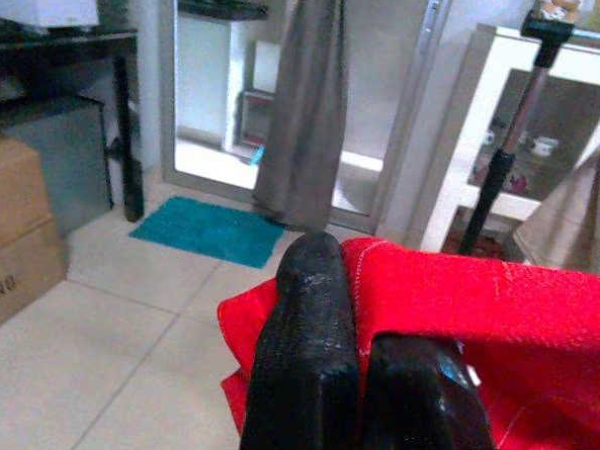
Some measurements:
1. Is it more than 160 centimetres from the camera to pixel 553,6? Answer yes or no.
no
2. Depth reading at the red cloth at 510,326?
6.0 centimetres
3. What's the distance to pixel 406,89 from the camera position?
136.1 centimetres
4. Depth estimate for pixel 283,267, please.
7.4 centimetres
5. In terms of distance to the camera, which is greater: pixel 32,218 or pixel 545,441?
pixel 32,218
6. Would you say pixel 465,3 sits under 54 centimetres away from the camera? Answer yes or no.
no
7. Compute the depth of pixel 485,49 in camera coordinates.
96.2 centimetres
